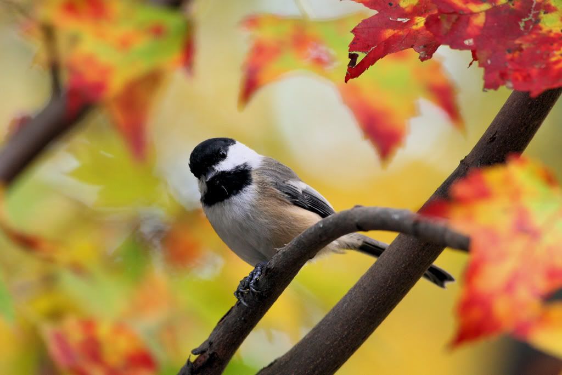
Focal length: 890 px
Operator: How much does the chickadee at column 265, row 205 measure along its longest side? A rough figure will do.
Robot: 5 inches
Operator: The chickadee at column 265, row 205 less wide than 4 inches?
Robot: Yes
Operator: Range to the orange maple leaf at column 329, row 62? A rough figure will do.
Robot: 14 inches
